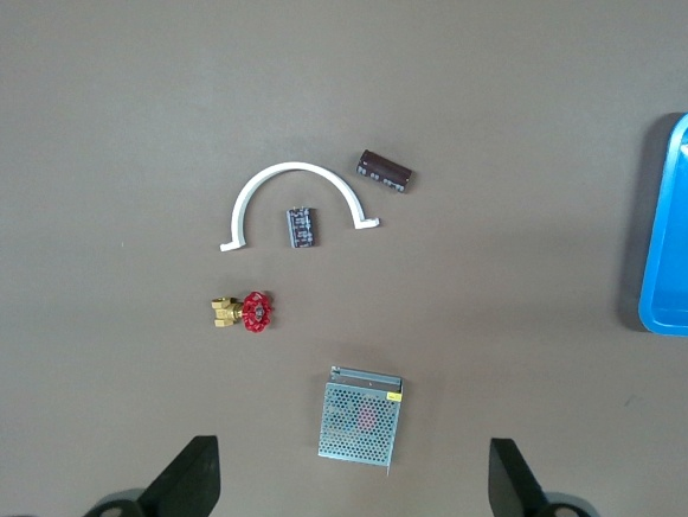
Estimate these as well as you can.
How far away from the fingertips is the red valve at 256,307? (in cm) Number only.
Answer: 44.5
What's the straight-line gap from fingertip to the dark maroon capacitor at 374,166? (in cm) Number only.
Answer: 42.7
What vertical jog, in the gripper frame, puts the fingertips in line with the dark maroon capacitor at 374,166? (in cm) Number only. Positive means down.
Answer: -17.3
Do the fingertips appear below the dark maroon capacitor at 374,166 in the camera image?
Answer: yes
